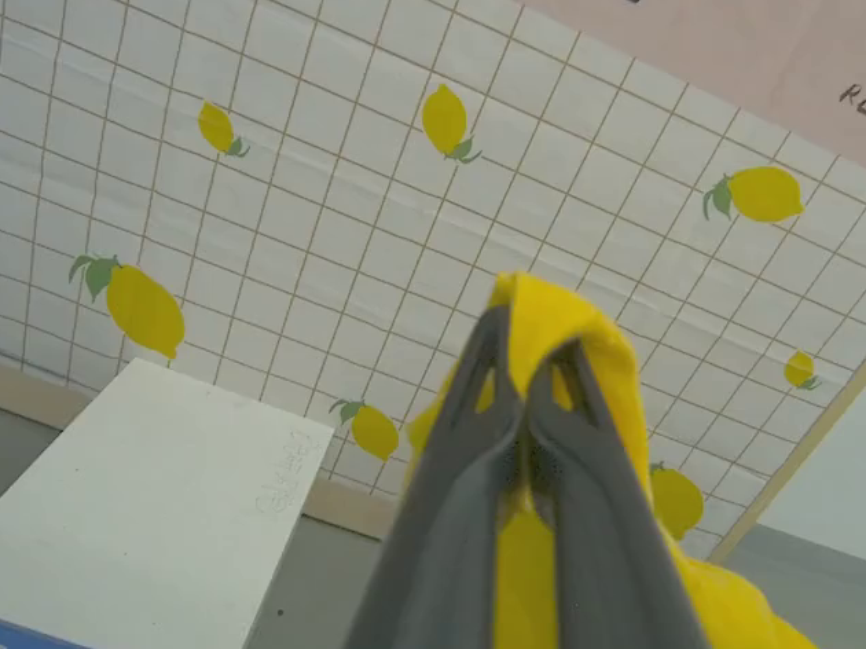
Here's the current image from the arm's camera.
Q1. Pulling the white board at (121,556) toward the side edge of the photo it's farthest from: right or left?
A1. right

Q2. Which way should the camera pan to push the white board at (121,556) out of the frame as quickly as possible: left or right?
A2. right

